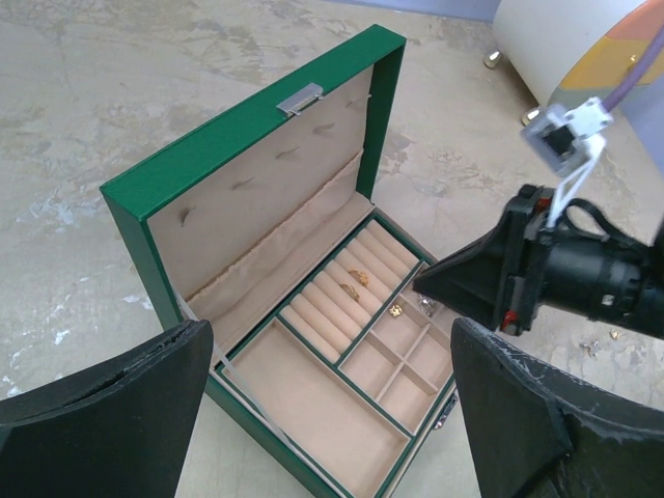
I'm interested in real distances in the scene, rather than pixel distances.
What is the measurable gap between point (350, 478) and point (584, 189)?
21.69 inches

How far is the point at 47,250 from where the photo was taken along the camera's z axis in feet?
1.299

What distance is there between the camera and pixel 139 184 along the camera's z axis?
0.687 ft

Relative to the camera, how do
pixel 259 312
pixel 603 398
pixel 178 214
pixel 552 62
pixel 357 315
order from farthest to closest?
pixel 552 62 → pixel 357 315 → pixel 259 312 → pixel 178 214 → pixel 603 398

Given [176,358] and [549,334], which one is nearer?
[176,358]

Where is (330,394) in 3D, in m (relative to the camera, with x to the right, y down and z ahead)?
(-0.001, 0.119, 0.364)

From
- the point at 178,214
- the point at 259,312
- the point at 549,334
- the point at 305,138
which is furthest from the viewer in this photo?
the point at 549,334

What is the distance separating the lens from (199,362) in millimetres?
137

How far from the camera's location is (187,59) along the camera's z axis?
542 millimetres

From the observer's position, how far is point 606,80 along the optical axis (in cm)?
59.7

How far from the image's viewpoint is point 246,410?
0.329 metres

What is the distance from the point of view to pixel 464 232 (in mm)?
544

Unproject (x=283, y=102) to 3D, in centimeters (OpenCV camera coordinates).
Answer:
(-2.6, -8.1, 24.9)

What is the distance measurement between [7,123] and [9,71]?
68mm

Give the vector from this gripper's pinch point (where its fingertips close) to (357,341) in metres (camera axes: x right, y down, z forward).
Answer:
(0.022, 0.052, 0.228)

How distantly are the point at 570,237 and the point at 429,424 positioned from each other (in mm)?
185

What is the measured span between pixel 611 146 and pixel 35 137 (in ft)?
2.664

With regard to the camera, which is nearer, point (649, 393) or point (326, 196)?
point (326, 196)

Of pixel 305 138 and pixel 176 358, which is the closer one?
pixel 176 358

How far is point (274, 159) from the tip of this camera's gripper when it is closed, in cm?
17.3

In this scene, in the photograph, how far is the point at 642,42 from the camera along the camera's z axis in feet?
1.789

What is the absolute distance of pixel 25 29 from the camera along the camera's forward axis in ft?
1.621

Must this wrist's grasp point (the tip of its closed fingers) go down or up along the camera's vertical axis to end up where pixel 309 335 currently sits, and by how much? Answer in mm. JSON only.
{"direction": "down", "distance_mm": 45}

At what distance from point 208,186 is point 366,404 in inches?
8.43

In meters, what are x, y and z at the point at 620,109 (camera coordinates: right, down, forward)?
(0.543, -0.262, 0.808)

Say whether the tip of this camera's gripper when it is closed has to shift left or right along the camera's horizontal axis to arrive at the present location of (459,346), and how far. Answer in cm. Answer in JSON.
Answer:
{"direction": "right", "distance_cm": 4.0}

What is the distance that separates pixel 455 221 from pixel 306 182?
26.4 centimetres
